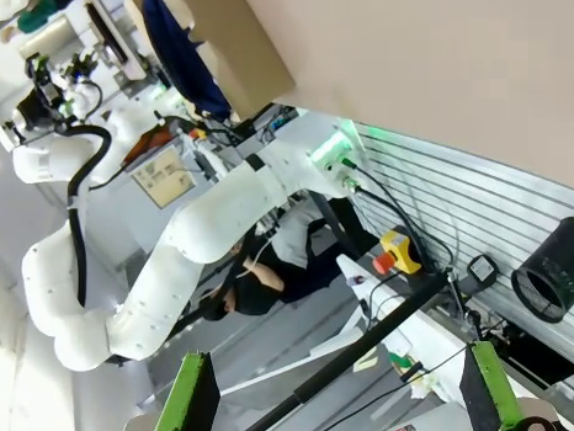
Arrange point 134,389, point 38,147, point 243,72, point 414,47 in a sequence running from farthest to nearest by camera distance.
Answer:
point 134,389, point 38,147, point 243,72, point 414,47

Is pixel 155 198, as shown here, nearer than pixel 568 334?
No

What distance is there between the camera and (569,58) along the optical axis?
0.625ft

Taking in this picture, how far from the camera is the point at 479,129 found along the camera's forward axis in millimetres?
303

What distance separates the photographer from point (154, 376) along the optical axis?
4.123 m

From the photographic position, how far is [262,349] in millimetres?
4027

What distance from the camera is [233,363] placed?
13.115ft

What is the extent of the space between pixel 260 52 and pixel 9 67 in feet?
17.564

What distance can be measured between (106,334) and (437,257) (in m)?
0.675

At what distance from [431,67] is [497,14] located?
88 mm

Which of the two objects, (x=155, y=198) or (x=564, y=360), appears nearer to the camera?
(x=564, y=360)

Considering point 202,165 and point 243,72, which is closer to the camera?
point 243,72

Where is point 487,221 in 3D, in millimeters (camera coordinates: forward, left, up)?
(625, -298, -5)

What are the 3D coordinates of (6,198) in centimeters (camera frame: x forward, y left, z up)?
(383.9, 277.1, 20.4)

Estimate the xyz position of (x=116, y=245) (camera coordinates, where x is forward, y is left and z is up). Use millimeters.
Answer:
(4166, 1668, -277)

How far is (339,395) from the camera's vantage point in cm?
325.1

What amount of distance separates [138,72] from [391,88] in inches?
83.00

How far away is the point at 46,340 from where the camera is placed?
9.481ft

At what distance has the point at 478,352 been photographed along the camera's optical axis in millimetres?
119

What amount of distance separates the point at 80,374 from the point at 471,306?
10.013 ft

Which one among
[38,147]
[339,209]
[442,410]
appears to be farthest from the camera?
[339,209]

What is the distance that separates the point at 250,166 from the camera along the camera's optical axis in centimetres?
86.1

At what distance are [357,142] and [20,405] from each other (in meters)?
2.413
